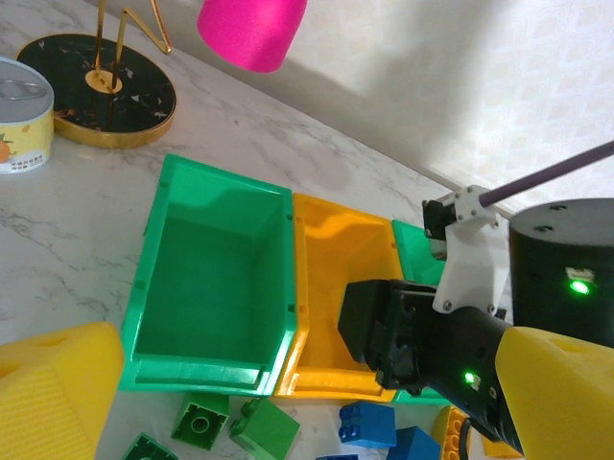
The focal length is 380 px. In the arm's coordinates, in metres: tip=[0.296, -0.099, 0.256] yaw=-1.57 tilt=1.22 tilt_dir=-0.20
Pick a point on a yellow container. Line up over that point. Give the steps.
Yellow container: at (343, 244)
Spot straight below the gripper: (149, 445)
Error right in the image ≈ 0.158 m
Error up in the image ≈ 0.214 m
Image right, in the arm's axes = (cos(yaw), sin(yaw)) = (cos(-1.57), sin(-1.57)) = (0.001, -1.000)
Image up, in the arm's axes = (-sin(yaw), cos(yaw)) = (1.000, 0.001)
Move = error right · image right + error up · image up = 0.158 · (0.001, -1.000) + 0.214 · (1.000, 0.001) = (0.214, -0.158) m
Goal = tip + move = (0.296, -0.099) + (0.214, -0.158) = (0.510, -0.257) m
Distance to move = √(0.214² + (-0.158)²) = 0.266 m
Lined up before the move (within 0.02 m)? 0.266 ≥ 0.02, so no
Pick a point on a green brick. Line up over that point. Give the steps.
Green brick: at (203, 414)
Spot straight below the gripper: (149, 445)
Error right in the image ≈ 0.033 m
Error up in the image ≈ 0.023 m
Image right, in the arm's axes = (cos(yaw), sin(yaw)) = (cos(-1.57), sin(-1.57)) = (0.001, -1.000)
Image up, in the arm's axes = (-sin(yaw), cos(yaw)) = (1.000, 0.001)
Move = error right · image right + error up · image up = 0.033 · (0.001, -1.000) + 0.023 · (1.000, 0.001) = (0.023, -0.033) m
Goal = tip + move = (0.296, -0.099) + (0.023, -0.033) = (0.319, -0.132) m
Distance to move = √(0.023² + (-0.033)²) = 0.040 m
Lined up before the move (within 0.02 m)? 0.040 ≥ 0.02, so no
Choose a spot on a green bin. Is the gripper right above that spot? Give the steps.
Green bin: at (209, 326)
Spot straight below the gripper: (149, 445)
Error right in the image ≈ 0.030 m
Error up in the image ≈ 0.099 m
Image right, in the arm's axes = (cos(yaw), sin(yaw)) = (cos(-1.57), sin(-1.57)) = (0.001, -1.000)
Image up, in the arm's axes = (-sin(yaw), cos(yaw)) = (1.000, 0.001)
Move = error right · image right + error up · image up = 0.030 · (0.001, -1.000) + 0.099 · (1.000, 0.001) = (0.099, -0.030) m
Goal = tip + move = (0.296, -0.099) + (0.099, -0.030) = (0.395, -0.129) m
Distance to move = √(0.099² + (-0.030)²) = 0.103 m
Lined up (within 0.02 m)? 0.103 ≥ 0.02, so no
